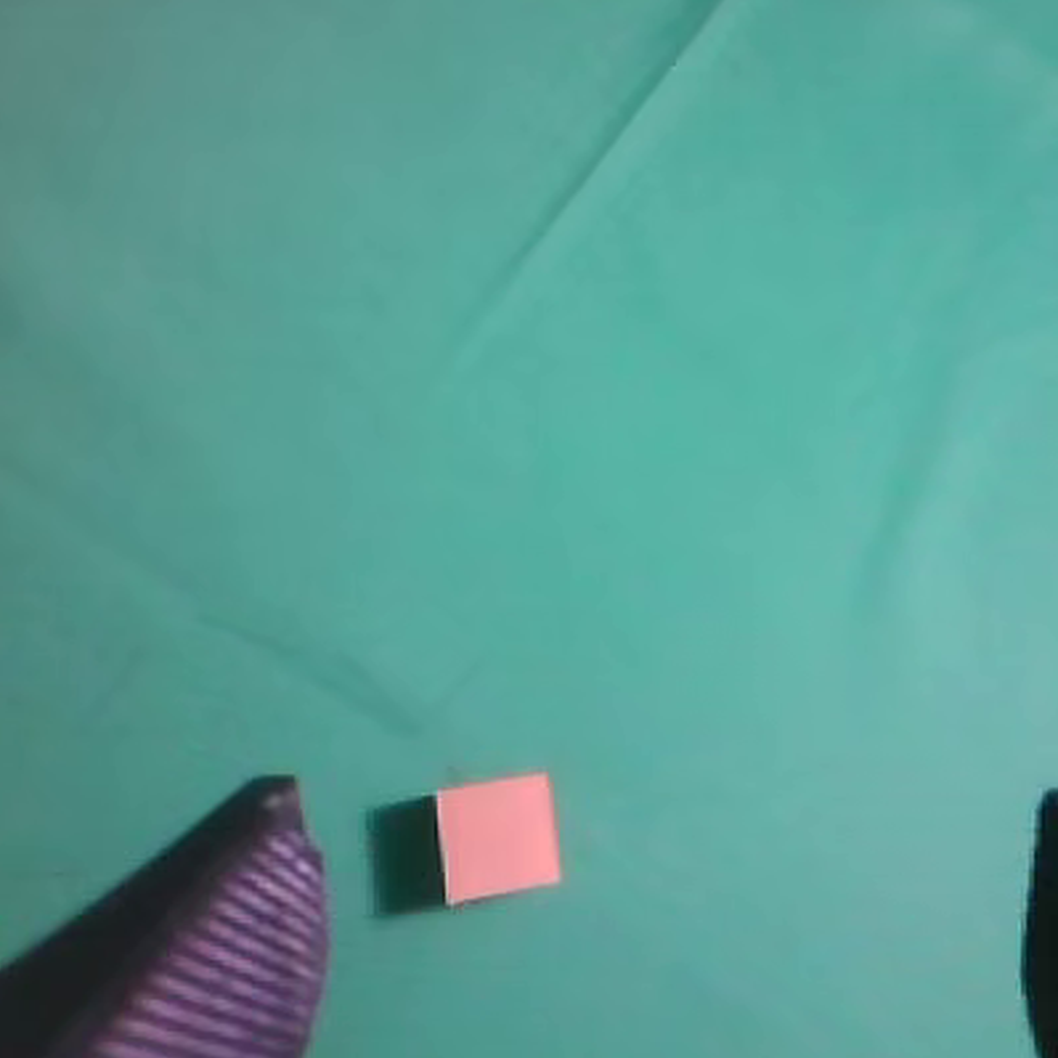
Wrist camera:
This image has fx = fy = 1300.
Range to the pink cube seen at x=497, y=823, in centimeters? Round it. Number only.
35
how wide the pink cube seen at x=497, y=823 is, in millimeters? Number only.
30
